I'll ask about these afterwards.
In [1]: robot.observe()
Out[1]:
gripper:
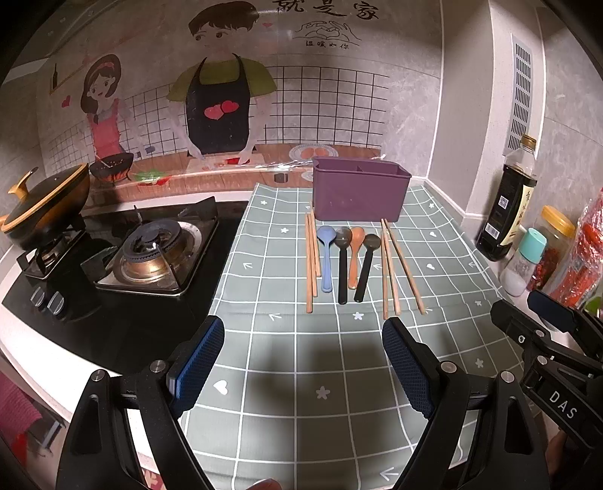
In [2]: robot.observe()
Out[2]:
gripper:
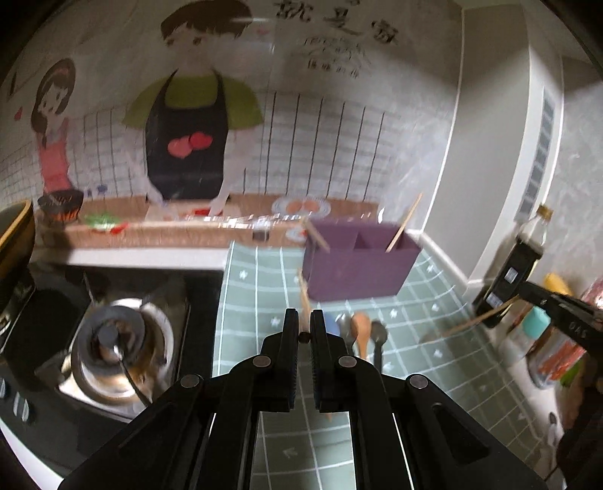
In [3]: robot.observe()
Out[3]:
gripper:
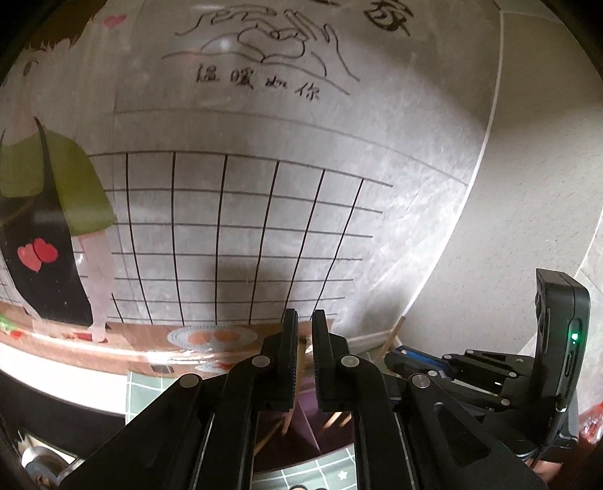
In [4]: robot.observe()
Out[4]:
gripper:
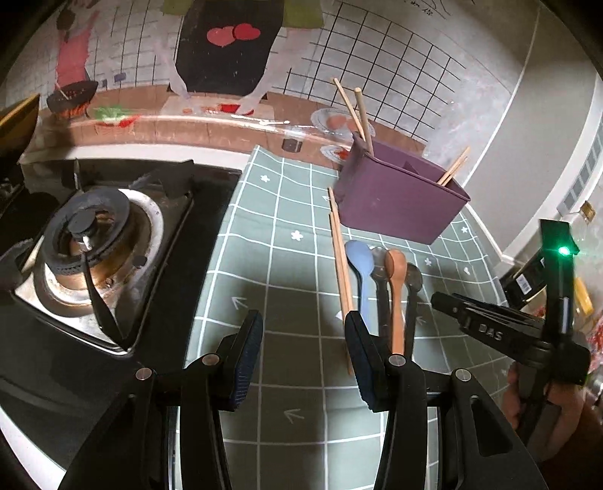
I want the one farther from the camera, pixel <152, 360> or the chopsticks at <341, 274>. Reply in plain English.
The chopsticks at <341, 274>, it's more distant.
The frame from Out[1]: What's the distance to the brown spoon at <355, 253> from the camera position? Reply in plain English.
Estimated at 36.1 cm.
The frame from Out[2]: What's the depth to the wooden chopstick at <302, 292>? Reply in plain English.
37.8 cm.
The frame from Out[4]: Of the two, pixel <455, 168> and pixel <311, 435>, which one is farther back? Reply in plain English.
Pixel <455, 168> is farther.
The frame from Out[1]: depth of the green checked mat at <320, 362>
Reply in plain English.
Maybe 22.4 cm.
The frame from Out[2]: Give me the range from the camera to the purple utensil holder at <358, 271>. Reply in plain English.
That's 34.8 cm.
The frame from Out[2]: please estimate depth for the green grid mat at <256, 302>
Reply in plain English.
35.5 cm or so.
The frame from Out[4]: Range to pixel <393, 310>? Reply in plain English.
Depth: 23.0 cm.
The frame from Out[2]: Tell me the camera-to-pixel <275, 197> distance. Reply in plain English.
43.5 cm from the camera.
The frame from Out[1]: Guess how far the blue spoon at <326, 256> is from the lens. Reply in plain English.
Close to 35.1 cm.
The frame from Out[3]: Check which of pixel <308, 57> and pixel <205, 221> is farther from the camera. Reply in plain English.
Pixel <205, 221> is more distant.
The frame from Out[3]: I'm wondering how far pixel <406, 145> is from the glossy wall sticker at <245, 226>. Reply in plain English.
I'd say 17.3 cm.
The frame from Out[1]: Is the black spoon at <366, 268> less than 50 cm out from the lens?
Yes.
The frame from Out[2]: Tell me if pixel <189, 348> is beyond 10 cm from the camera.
Yes.
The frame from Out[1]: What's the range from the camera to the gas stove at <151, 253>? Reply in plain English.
Roughly 30.5 cm.
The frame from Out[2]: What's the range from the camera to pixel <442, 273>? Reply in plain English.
43.8 cm.
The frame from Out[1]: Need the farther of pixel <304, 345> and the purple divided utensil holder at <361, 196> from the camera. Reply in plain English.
The purple divided utensil holder at <361, 196>.
